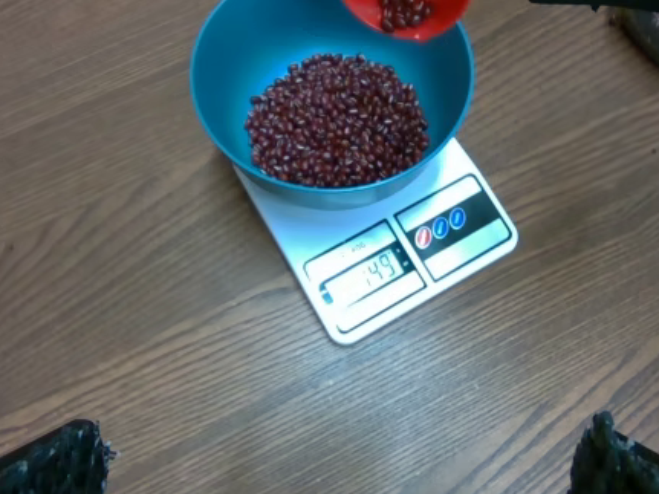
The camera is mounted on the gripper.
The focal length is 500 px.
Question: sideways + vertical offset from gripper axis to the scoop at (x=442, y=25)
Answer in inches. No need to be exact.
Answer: 2 in to the right / 3 in up

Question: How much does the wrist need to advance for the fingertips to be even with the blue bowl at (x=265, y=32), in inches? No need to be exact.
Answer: 12 in

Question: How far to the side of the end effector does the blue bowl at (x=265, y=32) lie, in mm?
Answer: 57 mm to the left

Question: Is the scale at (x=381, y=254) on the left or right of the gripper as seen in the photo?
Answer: right

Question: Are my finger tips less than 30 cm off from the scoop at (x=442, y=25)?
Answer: yep

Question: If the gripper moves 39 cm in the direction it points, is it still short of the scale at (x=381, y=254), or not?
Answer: nope

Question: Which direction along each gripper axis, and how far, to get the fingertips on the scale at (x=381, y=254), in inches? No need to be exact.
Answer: 1 in to the right / 3 in down / 10 in forward

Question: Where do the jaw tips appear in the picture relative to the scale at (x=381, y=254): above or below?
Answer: below

